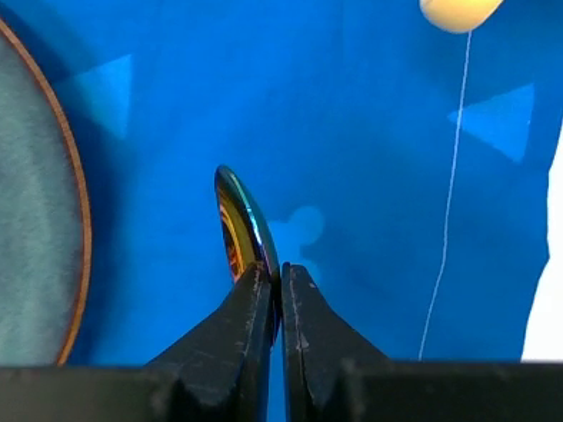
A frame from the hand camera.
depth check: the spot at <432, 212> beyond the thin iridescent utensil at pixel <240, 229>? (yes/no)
Yes.

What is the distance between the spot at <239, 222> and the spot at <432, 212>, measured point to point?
Best guess: 4.2 inches.

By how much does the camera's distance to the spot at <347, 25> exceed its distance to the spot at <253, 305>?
4.0 inches, approximately.

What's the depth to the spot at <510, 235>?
I'd estimate 9.0 inches.

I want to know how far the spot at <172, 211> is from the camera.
Around 8.5 inches.

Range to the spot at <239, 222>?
It's 5.7 inches away.

